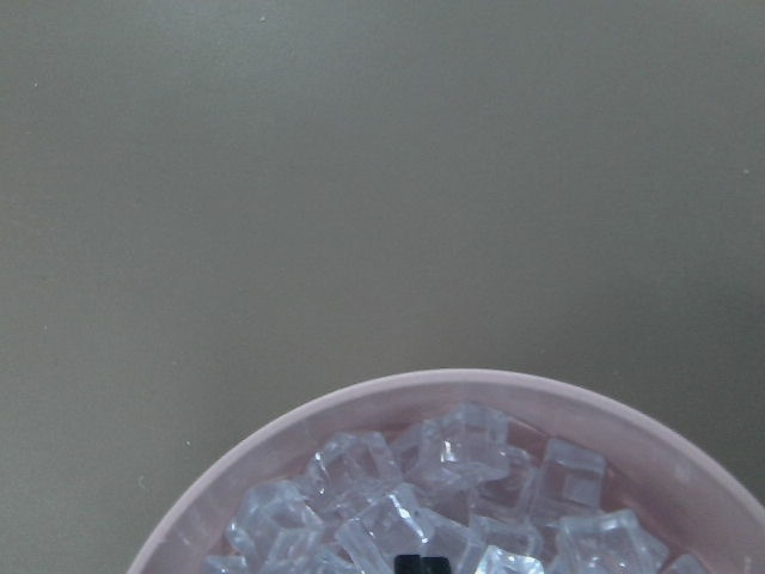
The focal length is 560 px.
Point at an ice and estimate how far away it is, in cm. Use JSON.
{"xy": [606, 543], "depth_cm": 18.7}
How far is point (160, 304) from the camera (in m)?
0.26
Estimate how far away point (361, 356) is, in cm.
25.2
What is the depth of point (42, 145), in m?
0.28
